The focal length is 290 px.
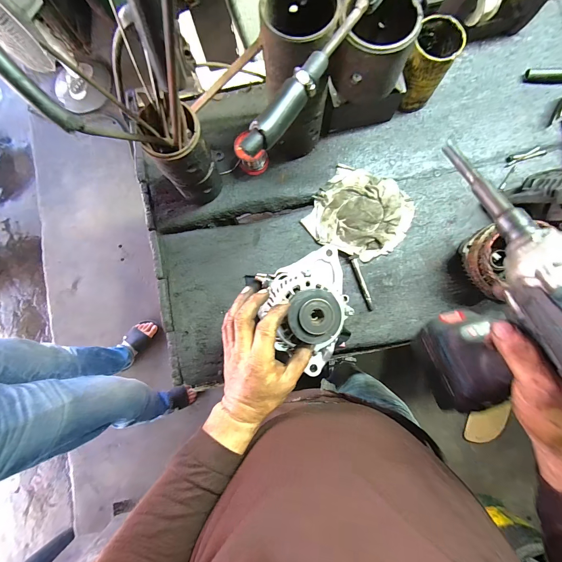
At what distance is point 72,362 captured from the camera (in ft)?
2.855

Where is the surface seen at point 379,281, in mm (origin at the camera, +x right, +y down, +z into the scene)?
(177, 0, 521)

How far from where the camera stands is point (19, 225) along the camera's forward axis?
1520 mm

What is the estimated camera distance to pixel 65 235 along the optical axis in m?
1.302

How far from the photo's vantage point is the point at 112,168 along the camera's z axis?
4.381 ft

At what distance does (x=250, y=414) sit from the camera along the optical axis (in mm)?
351

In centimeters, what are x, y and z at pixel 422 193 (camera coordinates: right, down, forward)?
(25.3, -15.5, 51.8)

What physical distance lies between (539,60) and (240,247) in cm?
61.6

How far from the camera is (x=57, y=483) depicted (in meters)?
1.331

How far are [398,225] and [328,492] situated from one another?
16.48 inches

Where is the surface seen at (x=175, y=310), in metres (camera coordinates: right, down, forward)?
(-0.189, 0.052, 0.517)

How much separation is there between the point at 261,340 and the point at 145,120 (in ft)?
1.043

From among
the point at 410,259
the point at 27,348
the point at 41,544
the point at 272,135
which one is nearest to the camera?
the point at 272,135

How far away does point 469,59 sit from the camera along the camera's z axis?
1.713ft

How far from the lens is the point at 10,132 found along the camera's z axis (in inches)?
63.05

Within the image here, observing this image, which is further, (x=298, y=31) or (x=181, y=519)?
(x=298, y=31)

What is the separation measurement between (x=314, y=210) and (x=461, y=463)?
1278 millimetres

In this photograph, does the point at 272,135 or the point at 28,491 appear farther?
the point at 28,491

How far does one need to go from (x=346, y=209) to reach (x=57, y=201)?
142.1 centimetres

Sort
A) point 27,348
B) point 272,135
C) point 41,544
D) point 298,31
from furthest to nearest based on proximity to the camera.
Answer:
point 41,544 > point 27,348 > point 298,31 > point 272,135

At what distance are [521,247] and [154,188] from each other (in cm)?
54.3

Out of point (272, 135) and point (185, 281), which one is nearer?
point (272, 135)

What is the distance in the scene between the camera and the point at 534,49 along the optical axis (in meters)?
0.509
